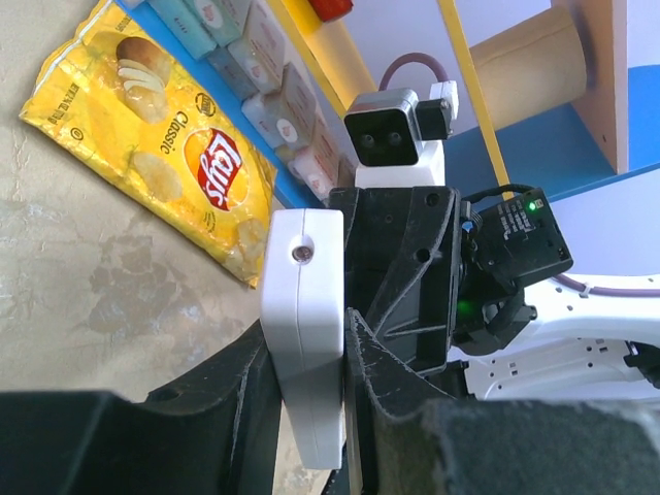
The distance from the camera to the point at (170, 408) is 62 millimetres.
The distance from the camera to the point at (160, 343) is 304 millimetres.
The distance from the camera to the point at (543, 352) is 498 millimetres.
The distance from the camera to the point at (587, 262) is 754 millimetres.
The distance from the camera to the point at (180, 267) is 346 millimetres.
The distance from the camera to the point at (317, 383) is 116 millimetres.
